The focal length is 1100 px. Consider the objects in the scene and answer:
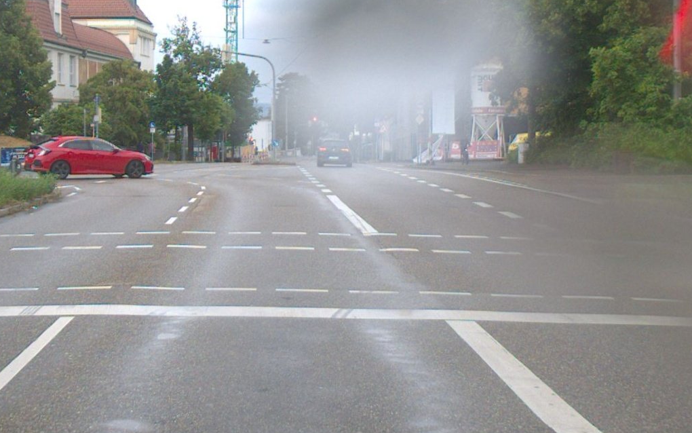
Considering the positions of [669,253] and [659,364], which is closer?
[659,364]

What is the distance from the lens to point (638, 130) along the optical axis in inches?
1617

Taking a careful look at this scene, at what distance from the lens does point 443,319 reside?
356 inches

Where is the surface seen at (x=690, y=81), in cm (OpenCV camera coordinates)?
(1321, -495, 4280)

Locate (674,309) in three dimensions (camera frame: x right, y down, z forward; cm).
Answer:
(292, 78, 1008)

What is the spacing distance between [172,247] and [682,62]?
3243cm

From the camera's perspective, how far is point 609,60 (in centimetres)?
4160

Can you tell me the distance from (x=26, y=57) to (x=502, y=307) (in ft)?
197

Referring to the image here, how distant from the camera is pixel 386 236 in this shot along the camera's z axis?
638 inches

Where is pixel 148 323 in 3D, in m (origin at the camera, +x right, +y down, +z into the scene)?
(-1.56, 0.80, 8.64)

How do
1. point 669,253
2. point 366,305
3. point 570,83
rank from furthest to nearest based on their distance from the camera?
point 570,83
point 669,253
point 366,305

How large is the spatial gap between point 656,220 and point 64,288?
43.9 feet

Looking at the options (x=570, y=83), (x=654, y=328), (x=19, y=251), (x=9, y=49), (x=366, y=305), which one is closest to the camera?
(x=654, y=328)

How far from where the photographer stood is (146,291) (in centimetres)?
1028

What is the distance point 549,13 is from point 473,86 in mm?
32907

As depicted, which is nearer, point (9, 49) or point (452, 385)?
point (452, 385)

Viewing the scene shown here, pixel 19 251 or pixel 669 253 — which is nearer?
pixel 19 251

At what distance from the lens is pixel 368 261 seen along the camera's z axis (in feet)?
42.9

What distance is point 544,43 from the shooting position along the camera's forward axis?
165 ft

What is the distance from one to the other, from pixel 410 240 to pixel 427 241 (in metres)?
0.36

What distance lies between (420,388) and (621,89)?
37.8 metres

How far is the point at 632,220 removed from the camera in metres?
20.9

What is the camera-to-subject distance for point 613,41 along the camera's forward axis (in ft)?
146
